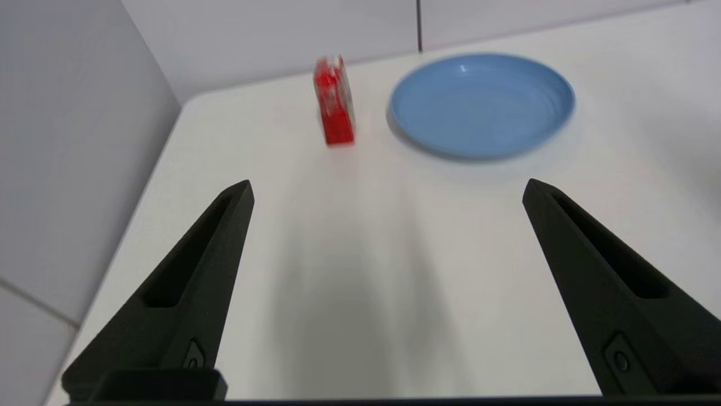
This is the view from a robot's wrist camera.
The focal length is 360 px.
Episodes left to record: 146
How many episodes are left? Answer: 146 episodes
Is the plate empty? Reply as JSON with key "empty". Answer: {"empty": true}
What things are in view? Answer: A blue plate and a small red box-like item are on a white table, with two dark gripper fingers in front.
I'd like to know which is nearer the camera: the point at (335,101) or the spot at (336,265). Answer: The spot at (336,265)
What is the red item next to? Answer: The blue plate
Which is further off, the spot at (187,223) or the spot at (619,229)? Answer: The spot at (187,223)
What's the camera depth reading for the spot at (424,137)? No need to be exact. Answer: Roughly 40 centimeters
